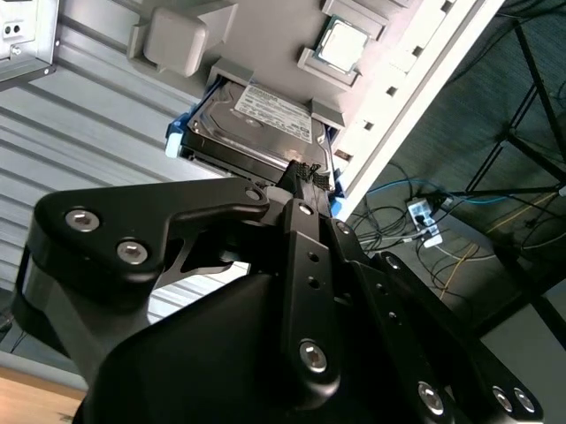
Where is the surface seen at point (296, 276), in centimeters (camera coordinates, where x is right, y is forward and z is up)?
(0.4, 8.4, -1.6)

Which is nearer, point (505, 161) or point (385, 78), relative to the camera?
point (385, 78)

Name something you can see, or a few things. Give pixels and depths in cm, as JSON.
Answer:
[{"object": "disk", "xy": [257, 119], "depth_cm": 24.9}, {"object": "chip", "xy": [344, 45], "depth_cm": 29.8}]

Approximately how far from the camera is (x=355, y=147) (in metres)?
0.370

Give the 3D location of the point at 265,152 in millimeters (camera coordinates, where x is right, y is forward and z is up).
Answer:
(-10, 217, 36)

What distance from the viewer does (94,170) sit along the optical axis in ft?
1.309

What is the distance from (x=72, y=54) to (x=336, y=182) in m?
0.286

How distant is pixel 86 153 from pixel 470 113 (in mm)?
1159

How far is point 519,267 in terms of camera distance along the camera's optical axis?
1243 mm

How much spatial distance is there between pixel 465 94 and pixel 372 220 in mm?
547

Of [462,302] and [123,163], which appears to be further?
[462,302]

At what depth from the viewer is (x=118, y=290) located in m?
0.067

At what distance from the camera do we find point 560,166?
3.931ft

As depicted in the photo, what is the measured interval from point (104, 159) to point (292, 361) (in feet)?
1.295

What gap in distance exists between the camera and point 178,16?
18.3 centimetres

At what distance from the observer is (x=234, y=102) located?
0.845 ft

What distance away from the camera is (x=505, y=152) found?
1192mm

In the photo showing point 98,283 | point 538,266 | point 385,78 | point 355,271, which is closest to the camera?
point 98,283
